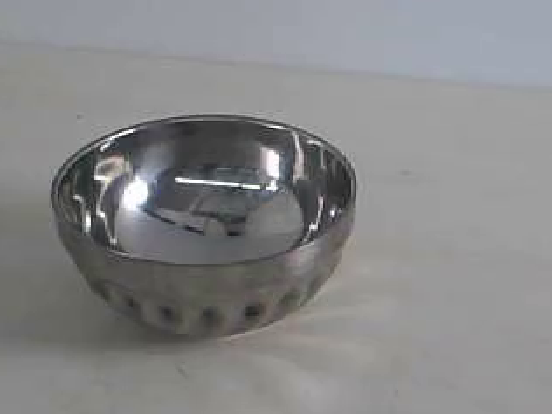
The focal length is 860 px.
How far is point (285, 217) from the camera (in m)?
0.432
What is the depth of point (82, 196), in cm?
39.8
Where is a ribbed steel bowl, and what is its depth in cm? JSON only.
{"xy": [203, 224], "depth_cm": 42.9}
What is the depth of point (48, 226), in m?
0.472
